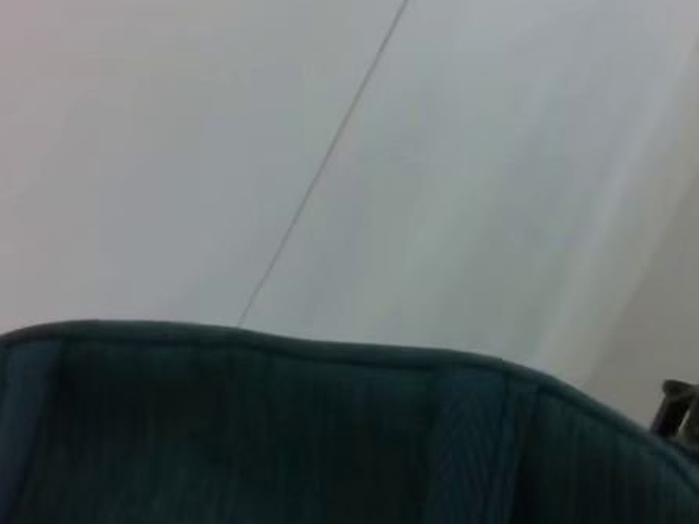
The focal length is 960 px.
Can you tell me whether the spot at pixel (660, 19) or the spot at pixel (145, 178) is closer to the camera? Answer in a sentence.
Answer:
The spot at pixel (145, 178) is in front.
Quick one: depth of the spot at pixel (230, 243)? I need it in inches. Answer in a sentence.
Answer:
I'd say 24.4 inches.
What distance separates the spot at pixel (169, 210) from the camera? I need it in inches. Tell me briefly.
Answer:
Approximately 22.1 inches.
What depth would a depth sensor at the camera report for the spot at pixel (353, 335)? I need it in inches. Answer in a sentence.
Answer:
It's about 31.9 inches away.
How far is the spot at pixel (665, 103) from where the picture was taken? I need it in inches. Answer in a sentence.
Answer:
That's 49.1 inches.
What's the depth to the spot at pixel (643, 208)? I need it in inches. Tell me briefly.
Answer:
Looks like 54.0 inches.
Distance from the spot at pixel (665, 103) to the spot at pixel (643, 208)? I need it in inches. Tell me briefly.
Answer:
Around 7.2 inches.
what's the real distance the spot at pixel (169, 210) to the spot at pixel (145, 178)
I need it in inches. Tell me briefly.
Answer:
Just about 1.2 inches.
